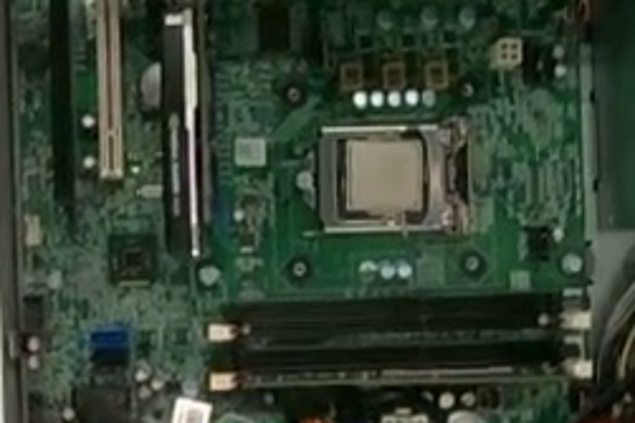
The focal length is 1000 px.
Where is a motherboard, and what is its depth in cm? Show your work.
Location: (302, 160)
Edges: (20, 166), (586, 177)
Size in pixels = √((586 − 20)² + (177 − 166)²) = 566 px
True size ≈ 24.5 cm
Distance = focal length × true size / size in pixels = 1000 × 24.5 / 566 = 43.3 cm
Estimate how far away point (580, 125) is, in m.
0.433
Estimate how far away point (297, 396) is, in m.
0.425
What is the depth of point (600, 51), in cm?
43.2
